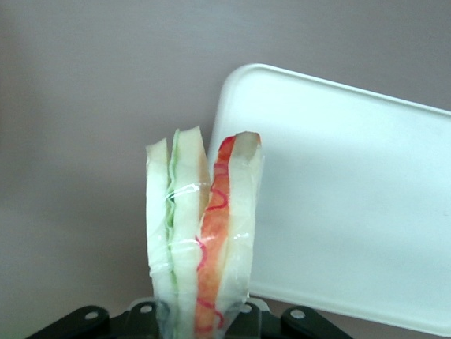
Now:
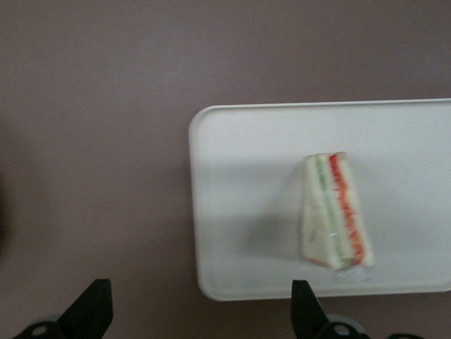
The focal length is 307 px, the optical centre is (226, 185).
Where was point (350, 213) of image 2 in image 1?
moved
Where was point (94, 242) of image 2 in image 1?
[82, 182]
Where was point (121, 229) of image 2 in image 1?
[115, 177]
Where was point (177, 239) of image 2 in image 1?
hidden
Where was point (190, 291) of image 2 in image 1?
hidden
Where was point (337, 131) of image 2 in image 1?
[393, 135]
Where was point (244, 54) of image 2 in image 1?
[316, 9]
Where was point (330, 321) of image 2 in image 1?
on the gripper
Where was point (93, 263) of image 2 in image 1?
[76, 205]
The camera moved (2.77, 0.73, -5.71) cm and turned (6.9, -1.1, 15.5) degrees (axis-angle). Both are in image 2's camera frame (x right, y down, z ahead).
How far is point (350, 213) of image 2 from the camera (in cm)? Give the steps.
In image 1: it moved, so can't triangulate
Depth by eye ≈ 33.4 cm
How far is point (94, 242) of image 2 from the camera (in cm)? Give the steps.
In image 1: (82, 182)
Lens distortion: small
Without the rotation = (82, 182) rotated by (-6.9, 1.1, -15.5) degrees = (97, 257)
Disparity in y = 257 − 242 = 15 px
Pixels from centre = 257 − 185 = 72 px
Depth = (focal length × move down − pixels from centre × move ahead) / disparity = (307 × 0.73 − 72 × (-5.71)) / 15 = (224.11 − (-411.12)) / 15 = 635.23 / 15 = 42.3 cm
